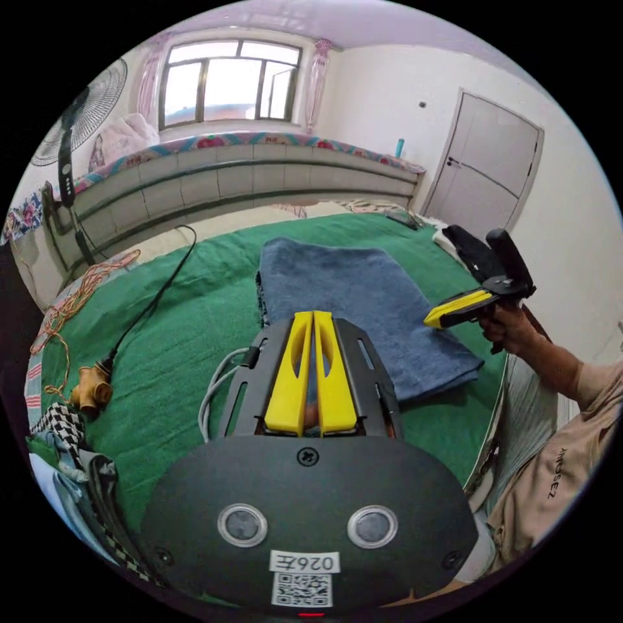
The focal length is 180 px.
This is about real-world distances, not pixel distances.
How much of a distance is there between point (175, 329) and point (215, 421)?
8.40 inches

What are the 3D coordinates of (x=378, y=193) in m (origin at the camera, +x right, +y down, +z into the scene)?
(0.866, -1.646, 2.001)

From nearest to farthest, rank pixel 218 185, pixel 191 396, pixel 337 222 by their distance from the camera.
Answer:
1. pixel 191 396
2. pixel 337 222
3. pixel 218 185

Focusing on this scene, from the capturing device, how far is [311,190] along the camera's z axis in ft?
4.853

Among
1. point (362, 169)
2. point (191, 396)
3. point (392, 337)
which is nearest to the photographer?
point (191, 396)

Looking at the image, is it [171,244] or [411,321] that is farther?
[171,244]

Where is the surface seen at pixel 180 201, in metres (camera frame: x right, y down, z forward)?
(-0.909, -0.800, 0.901)

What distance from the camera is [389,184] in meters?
1.972

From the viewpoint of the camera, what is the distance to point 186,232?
568mm

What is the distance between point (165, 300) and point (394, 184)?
288.2 centimetres

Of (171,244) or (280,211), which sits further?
(280,211)

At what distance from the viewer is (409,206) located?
2.489 metres

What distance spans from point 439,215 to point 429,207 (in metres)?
0.197

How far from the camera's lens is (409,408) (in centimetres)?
27.4

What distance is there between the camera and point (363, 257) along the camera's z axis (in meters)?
0.439

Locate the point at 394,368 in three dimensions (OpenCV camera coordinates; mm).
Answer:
(141, 86, 290)

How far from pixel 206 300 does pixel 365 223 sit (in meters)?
0.746

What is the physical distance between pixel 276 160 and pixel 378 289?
4.610 ft

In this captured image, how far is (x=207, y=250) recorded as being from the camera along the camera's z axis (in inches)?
18.65

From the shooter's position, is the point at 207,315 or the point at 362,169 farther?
the point at 362,169

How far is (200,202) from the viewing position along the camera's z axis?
99.8cm

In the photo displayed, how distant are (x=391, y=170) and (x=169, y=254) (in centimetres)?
262.0

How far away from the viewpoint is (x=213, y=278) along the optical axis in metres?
0.421
